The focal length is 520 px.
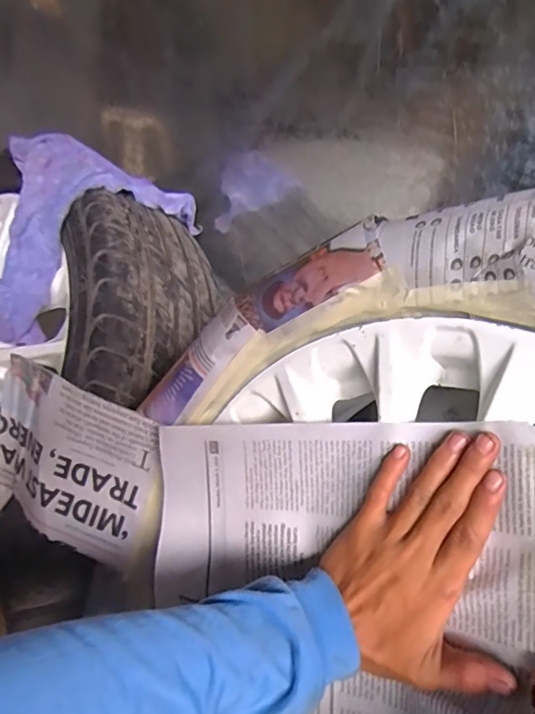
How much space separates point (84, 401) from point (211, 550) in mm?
169

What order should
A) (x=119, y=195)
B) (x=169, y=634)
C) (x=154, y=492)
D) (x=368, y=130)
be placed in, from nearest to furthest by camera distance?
(x=169, y=634), (x=154, y=492), (x=368, y=130), (x=119, y=195)

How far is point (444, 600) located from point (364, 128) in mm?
449

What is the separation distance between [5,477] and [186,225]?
14.80 inches

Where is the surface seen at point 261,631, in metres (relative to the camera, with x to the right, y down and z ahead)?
(-0.003, 0.153, 0.282)

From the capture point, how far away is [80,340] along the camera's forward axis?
504mm

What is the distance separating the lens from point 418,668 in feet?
0.905

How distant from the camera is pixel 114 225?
0.543 meters

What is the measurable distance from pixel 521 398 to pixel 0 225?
685 millimetres

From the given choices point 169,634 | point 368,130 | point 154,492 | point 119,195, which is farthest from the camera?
point 119,195

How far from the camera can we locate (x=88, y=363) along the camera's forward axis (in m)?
0.494

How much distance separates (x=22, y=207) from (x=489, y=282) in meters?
0.506

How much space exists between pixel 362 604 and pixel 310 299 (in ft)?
0.652

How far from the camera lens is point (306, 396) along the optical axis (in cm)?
37.7

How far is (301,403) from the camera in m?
0.377

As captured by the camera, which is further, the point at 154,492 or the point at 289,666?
the point at 154,492

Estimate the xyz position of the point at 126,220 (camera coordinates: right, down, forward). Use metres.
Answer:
(-0.150, -0.145, 0.563)

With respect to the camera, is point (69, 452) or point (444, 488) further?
point (69, 452)

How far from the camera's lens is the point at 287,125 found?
23.94 inches

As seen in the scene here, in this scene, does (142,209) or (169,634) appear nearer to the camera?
(169,634)

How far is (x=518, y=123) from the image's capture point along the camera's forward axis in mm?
436

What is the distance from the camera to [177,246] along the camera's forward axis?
619mm

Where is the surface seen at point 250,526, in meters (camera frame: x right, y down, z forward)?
(-0.012, 0.126, 0.377)
